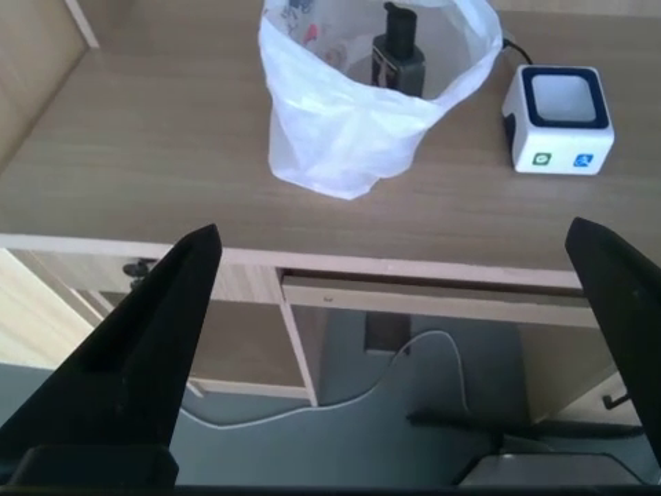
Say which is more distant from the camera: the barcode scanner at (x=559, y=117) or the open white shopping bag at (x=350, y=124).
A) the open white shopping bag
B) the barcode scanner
B) the barcode scanner
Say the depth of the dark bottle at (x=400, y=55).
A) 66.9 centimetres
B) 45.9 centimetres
B) 45.9 centimetres
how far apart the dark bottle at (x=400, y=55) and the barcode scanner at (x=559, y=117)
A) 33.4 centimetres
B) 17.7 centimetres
B) 17.7 centimetres
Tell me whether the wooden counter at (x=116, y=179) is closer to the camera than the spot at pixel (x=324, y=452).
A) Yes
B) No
A) Yes
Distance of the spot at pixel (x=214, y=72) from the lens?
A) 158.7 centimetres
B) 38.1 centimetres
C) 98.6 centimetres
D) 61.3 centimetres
D) 61.3 centimetres
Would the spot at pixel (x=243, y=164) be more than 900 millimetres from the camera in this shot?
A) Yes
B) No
B) No
